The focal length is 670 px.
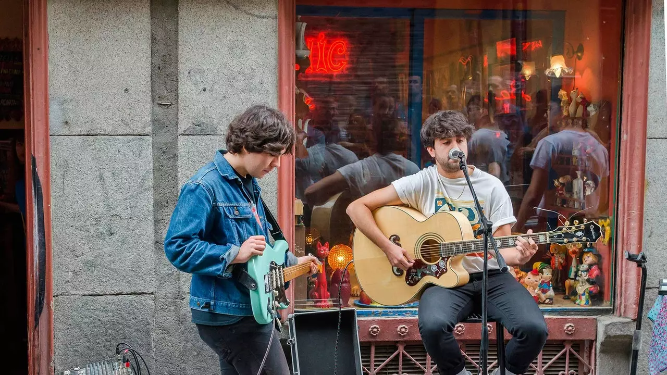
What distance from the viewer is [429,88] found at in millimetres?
5082

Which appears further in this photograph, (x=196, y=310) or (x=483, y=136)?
(x=483, y=136)

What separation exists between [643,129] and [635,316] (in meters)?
1.32

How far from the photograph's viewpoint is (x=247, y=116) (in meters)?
3.12

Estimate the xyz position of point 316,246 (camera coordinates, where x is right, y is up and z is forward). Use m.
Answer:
(-0.13, -0.43, 4.95)

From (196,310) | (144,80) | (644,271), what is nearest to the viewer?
(196,310)

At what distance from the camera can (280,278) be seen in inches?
125

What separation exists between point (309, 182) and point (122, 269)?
1437 mm

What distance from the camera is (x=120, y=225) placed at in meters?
4.42

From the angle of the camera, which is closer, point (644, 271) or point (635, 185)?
point (644, 271)

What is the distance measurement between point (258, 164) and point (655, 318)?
7.92 ft

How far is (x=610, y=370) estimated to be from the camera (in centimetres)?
482

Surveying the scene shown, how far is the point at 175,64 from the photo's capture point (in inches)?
175

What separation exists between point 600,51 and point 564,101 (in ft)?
1.44

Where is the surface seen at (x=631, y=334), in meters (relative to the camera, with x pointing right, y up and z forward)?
(2.13, -1.05, 4.77)

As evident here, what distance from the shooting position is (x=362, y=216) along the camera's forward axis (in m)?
4.18

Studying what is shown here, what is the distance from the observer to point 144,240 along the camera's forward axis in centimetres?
443

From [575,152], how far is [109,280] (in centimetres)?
349

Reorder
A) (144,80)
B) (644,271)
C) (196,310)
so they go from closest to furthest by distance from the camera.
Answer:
(196,310)
(644,271)
(144,80)

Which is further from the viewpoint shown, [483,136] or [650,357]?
[483,136]

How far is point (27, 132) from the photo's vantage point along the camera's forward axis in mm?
4410

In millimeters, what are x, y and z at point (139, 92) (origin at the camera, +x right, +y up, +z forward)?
(-1272, 625, 4391)

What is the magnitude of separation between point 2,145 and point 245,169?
3.33 m
